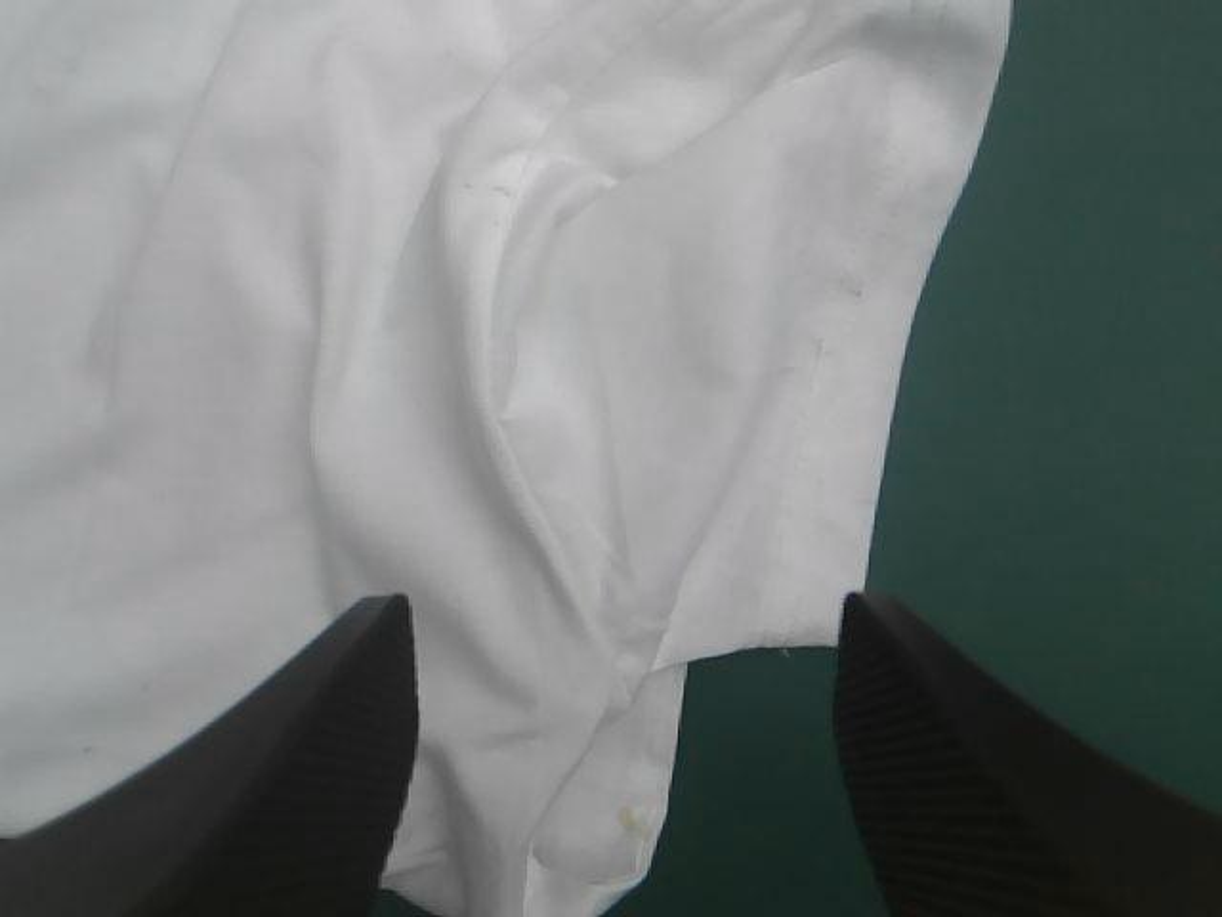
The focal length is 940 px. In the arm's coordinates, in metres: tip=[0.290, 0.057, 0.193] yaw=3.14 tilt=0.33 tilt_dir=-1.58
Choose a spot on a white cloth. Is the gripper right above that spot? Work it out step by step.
White cloth: at (499, 310)
Where the gripper would land: (611, 530)
Offset right in the image ≈ -0.027 m
Offset up in the image ≈ 0.052 m
Image right, in the arm's axes = (cos(yaw), sin(yaw)) = (cos(3.14), sin(3.14)) = (-1.000, 0.002)
Image up, in the arm's axes = (-sin(yaw), cos(yaw)) = (-0.002, -1.000)
Move = offset right × image right + offset up × image up = -0.027 × (-1.000, 0.002) + 0.052 × (-0.002, -1.000) = (0.027, -0.052) m
New position = tip + move = (0.290, 0.057) + (0.027, -0.052) = (0.317, 0.005) m
Distance to move = √(0.027² + (-0.052)²) = 0.059 m
Lined up (within 0.02 m)? 0.059 ≥ 0.02, so no
